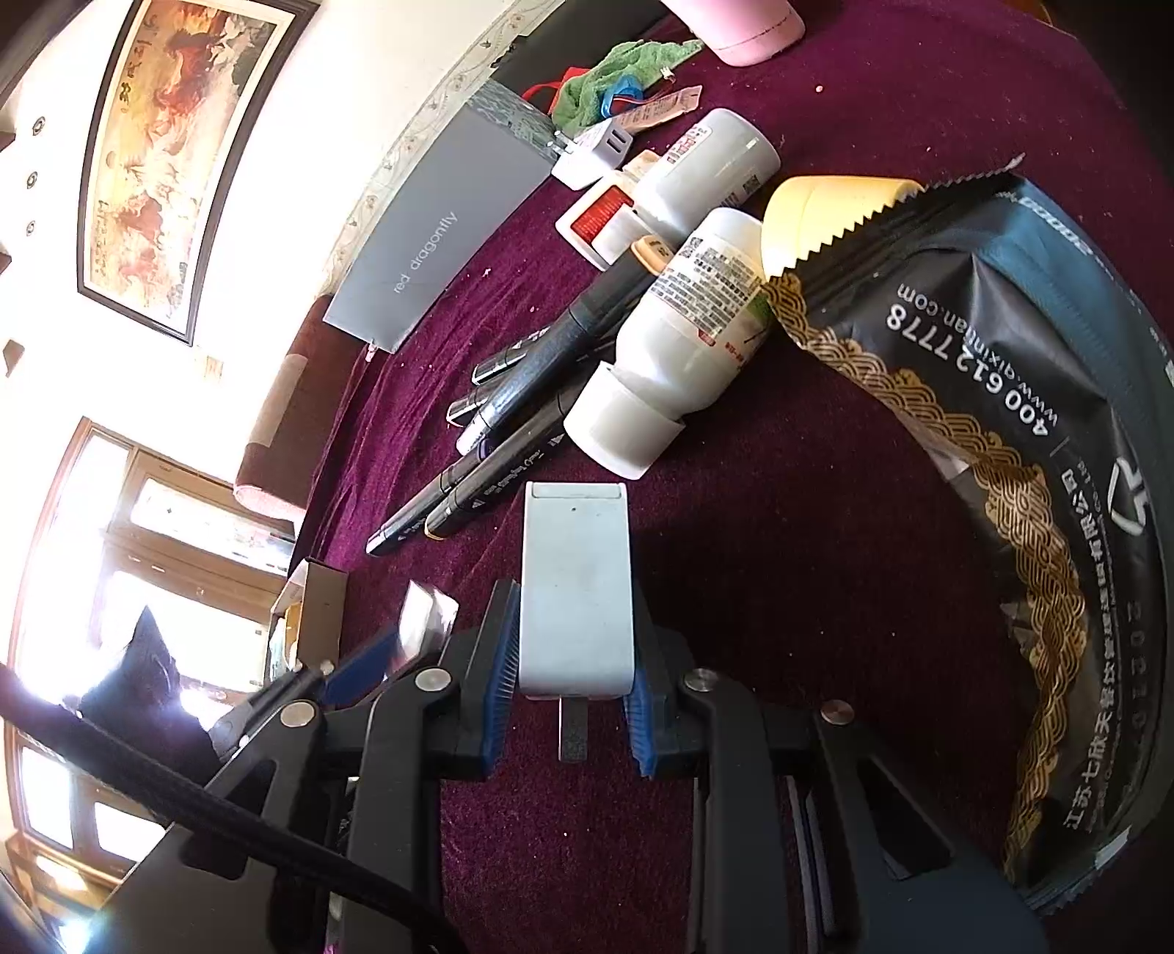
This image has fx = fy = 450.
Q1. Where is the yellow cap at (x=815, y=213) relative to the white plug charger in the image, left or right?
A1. right

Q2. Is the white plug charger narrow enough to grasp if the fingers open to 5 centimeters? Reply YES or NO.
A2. YES

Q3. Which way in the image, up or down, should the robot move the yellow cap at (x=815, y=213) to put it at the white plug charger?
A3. down

